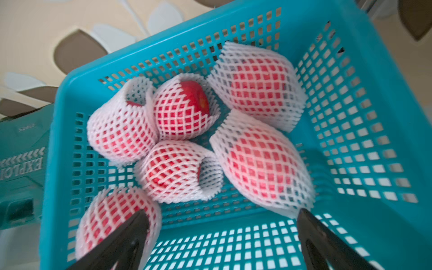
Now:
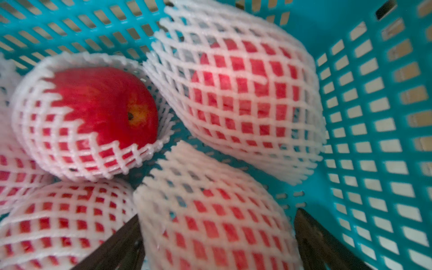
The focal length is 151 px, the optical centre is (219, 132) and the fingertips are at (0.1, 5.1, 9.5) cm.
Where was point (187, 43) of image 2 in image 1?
[231, 63]
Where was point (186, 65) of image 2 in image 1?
[231, 72]
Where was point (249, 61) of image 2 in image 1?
[260, 66]
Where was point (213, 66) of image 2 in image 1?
[244, 70]
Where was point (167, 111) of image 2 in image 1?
[214, 103]
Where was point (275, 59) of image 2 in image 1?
[271, 64]
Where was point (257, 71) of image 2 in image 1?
[264, 70]
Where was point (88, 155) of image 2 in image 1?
[189, 117]
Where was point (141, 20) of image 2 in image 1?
[206, 56]
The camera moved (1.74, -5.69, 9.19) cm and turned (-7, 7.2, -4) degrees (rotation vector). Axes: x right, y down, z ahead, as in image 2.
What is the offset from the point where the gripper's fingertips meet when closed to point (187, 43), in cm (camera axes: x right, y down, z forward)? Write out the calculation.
Same point in image 1: (231, 63)
Lens distortion: small
With the camera's turn undone = (231, 63) rotated by (7, -7.2, 4) degrees = (218, 40)
Shift in x = 218 - 187 = 31 px
Pixels from centre = 218 - 219 = -1 px
Depth = (focal length * move right - pixels from centre * move ahead) / shift = (151 * 1.74 - (-1) * 9.19) / 31 = (262.74 - (-9.19)) / 31 = 271.93 / 31 = 8.8 cm
Right of the camera ≈ -1.9 cm
Down from the camera ≈ -4.8 cm
From the fingertips = (right, down, depth) - fingertips = (-1.9, -4.8, 8.8) - (0.1, 5.1, 9.5) = (-2.0, -9.9, -0.7) cm
Would the fingertips close on that exact spot? no
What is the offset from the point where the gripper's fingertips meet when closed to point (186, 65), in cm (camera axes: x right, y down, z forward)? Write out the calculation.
Same point in image 1: (231, 72)
Lens distortion: small
With the camera's turn undone = (231, 72) rotated by (7, -7.2, 4) degrees = (217, 50)
Shift in x = 217 - 186 = 31 px
Pixels from centre = 217 - 219 = -2 px
Depth = (focal length * move right - pixels from centre * move ahead) / shift = (151 * 1.74 - (-2) * 9.19) / 31 = (262.74 - (-18.38)) / 31 = 281.12 / 31 = 9.1 cm
Right of the camera ≈ -2.0 cm
Down from the camera ≈ -3.7 cm
From the fingertips = (right, down, depth) - fingertips = (-2.0, -3.7, 9.1) - (0.1, 5.1, 9.5) = (-2.1, -8.8, -0.4) cm
Would the fingertips close on that exact spot? no
